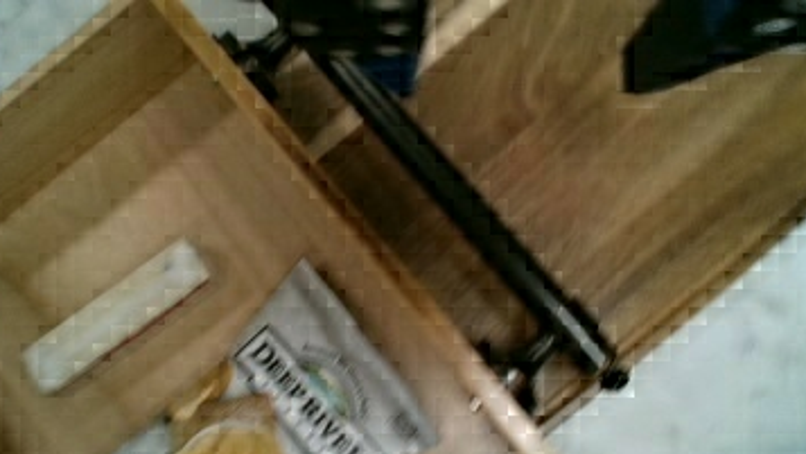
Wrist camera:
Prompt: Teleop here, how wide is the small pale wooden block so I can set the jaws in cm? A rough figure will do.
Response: 3

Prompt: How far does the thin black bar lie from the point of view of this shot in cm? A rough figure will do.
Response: 37

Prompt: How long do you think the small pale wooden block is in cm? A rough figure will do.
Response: 12

